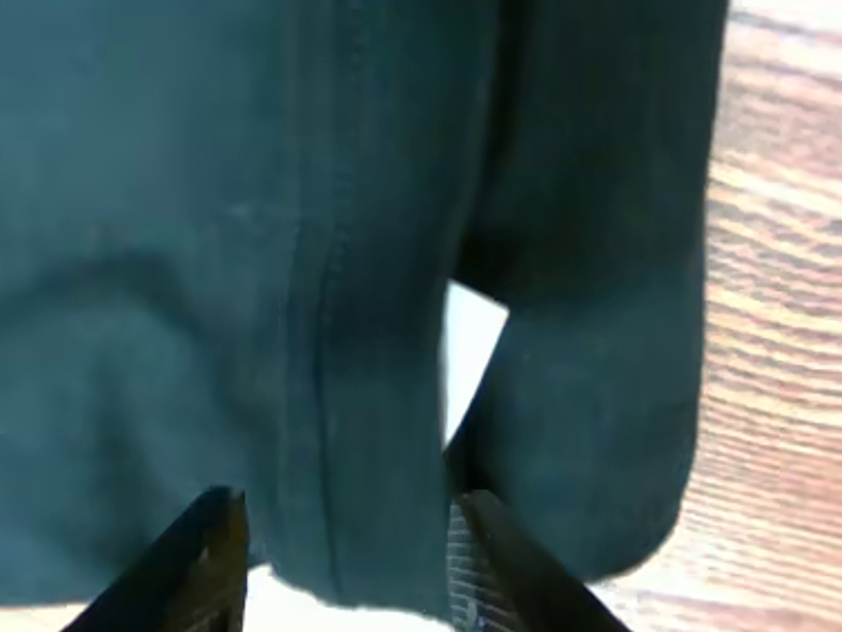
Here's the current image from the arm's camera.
Input: Tell me the distance from the viewpoint to the cloth at <41, 199>. Measure in mm. Leave out the unit.
Output: 164
Input: Tell me if the tool tip is pointed at the cloth at <41, 199> with no more than 30 mm of miss.
Output: No
